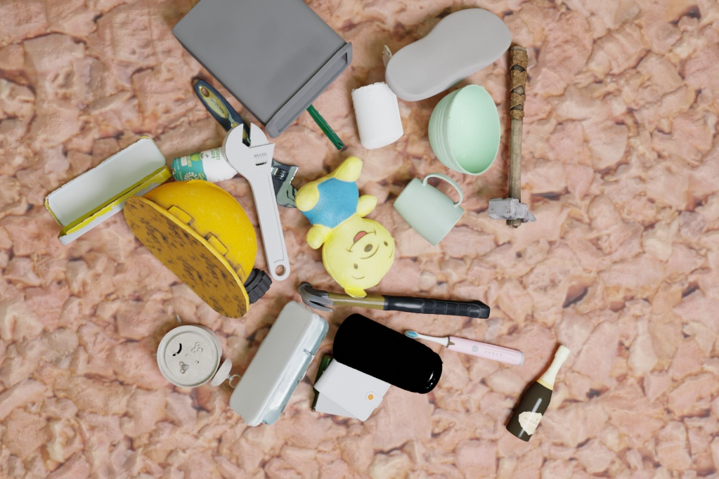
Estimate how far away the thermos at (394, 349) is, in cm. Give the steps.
Edge pixels: (336, 333), (440, 377)
True span across the line of sight ≈ 19.3 cm
Span in the image = sqrt((440 - 336)^2 + (377 - 333)^2) = 113 px
Focal length ≈ 640 px
Distance = focal length * true span / span in the image = 640 * 19.3 / 113 = 109.3 cm
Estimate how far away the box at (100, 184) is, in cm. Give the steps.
Edge pixels: (56, 221), (162, 153)
True span across the line of sight ≈ 20.8 cm
Span in the image = sqrt((162 - 56)^2 + (221 - 153)^2) = 126 px
Distance = focal length * true span / span in the image = 640 * 20.8 / 126 = 105.7 cm
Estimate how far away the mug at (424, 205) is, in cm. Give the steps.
Edge pixels: (452, 179), (410, 226)
True span across the line of sight ≈ 10.8 cm
Span in the image = sqrt((452 - 410)^2 + (226 - 179)^2) = 63 px
Distance = focal length * true span / span in the image = 640 * 10.8 / 63 = 109.7 cm
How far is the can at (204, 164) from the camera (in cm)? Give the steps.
Edge pixels: (172, 175), (227, 161)
True span across the line of sight ≈ 9.5 cm
Span in the image = sqrt((227 - 172)^2 + (175 - 161)^2) = 57 px
Distance = focal length * true span / span in the image = 640 * 9.5 / 57 = 106.7 cm
